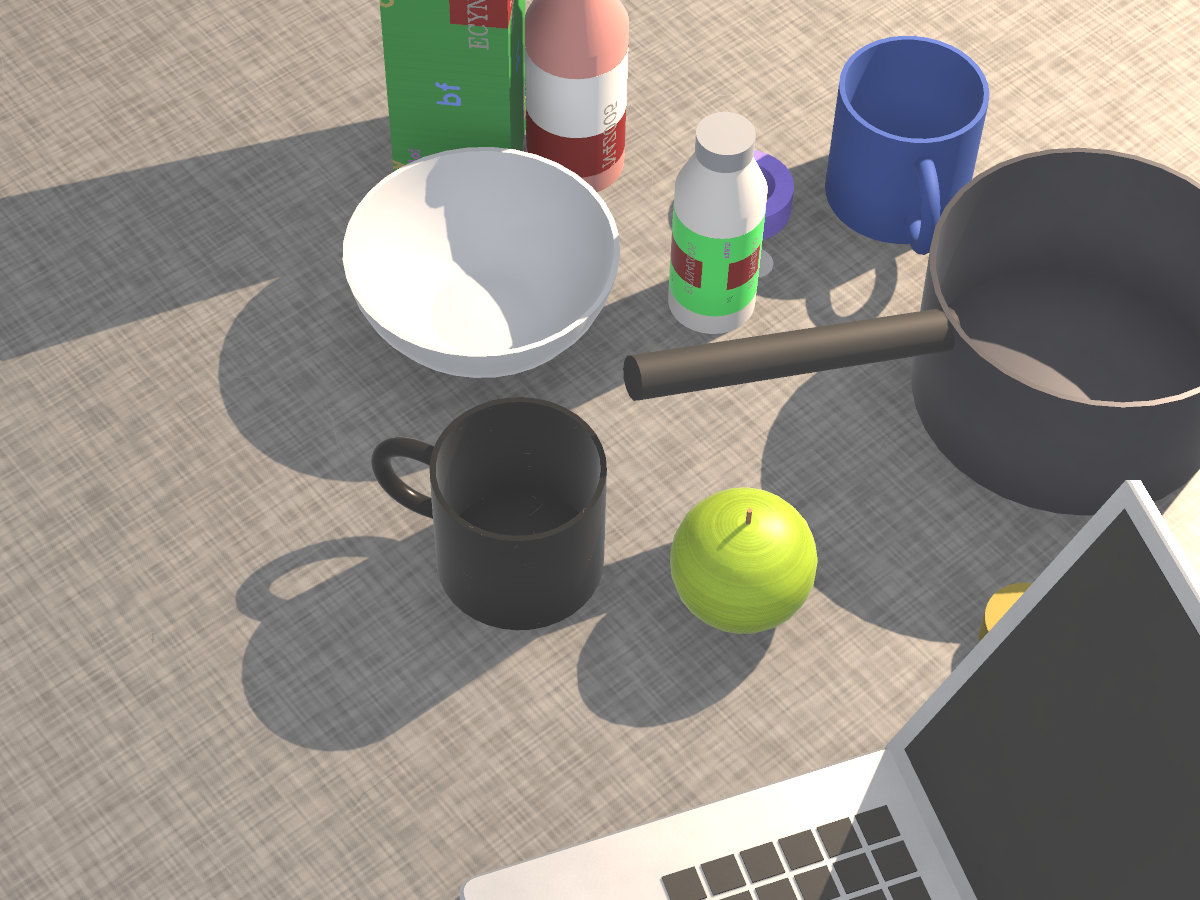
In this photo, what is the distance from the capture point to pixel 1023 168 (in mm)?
1193

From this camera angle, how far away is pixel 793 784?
1063mm

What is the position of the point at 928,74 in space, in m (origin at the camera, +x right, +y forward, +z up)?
(0.183, 1.276, 0.209)

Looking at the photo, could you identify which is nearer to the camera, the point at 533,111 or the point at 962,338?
the point at 962,338

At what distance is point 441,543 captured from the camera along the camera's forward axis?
1.102 metres

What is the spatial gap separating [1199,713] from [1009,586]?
212 mm

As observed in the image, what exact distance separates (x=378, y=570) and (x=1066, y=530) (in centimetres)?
35.0

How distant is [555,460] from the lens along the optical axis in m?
1.141

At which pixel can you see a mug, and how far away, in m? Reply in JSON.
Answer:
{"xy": [512, 493], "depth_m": 1.168}

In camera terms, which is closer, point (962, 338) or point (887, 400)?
point (962, 338)

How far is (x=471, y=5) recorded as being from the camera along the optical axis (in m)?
1.170

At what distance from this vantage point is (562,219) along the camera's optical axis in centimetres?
124.4

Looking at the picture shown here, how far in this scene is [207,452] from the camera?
118.5 cm

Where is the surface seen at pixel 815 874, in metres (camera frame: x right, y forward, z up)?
(0.098, 1.036, -0.192)

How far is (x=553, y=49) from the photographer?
1.209 meters

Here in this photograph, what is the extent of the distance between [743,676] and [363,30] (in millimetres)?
493

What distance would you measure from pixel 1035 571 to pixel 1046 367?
129 mm
